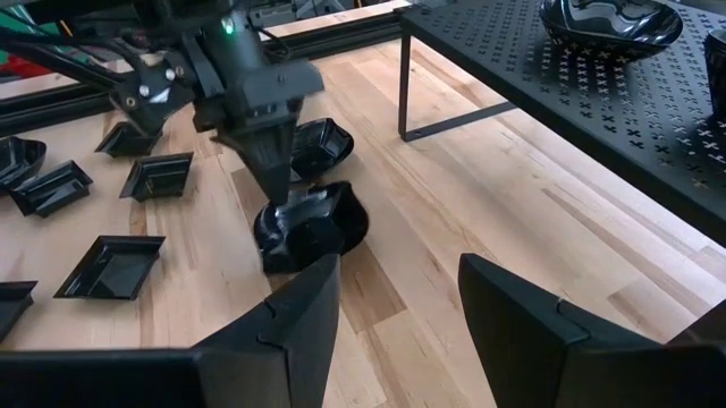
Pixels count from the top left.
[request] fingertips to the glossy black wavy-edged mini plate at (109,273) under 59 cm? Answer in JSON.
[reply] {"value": true}
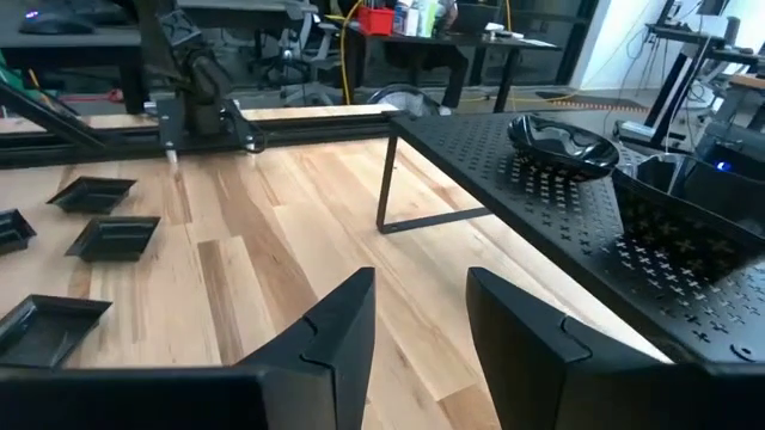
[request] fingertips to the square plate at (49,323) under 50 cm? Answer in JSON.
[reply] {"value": true}
